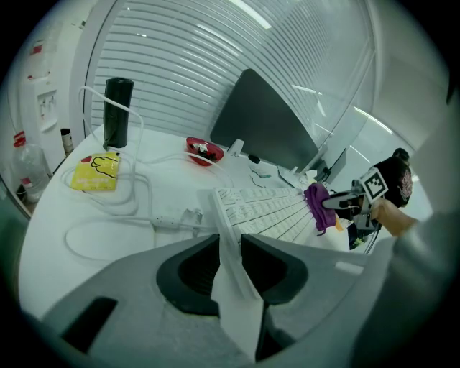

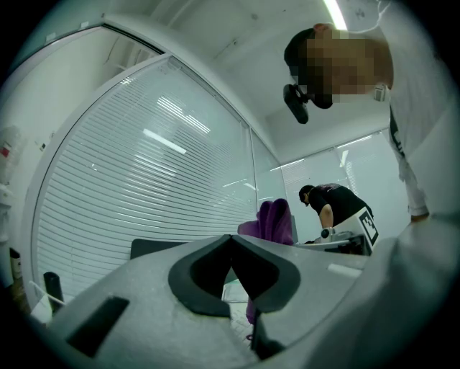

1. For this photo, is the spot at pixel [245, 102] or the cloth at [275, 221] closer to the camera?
the cloth at [275, 221]
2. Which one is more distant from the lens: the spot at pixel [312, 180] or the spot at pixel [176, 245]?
the spot at pixel [312, 180]
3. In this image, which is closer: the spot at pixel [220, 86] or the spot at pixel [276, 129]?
the spot at pixel [220, 86]
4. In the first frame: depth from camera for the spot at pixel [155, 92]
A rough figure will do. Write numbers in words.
eight inches
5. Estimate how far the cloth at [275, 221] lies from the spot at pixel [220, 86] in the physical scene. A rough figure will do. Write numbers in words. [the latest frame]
sixty-seven inches
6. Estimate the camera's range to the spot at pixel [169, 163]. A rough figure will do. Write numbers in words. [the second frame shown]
nineteen inches
